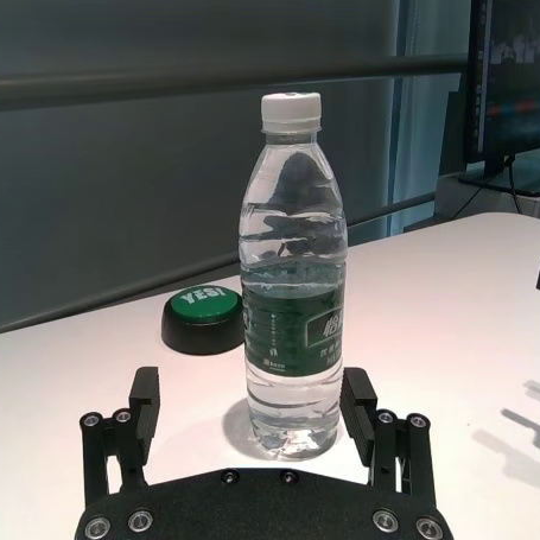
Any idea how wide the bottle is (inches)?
To fit around the bottle, the fingers should spread 2.4 inches.
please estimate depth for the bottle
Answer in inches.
The bottle appears at a camera distance of 10.1 inches.
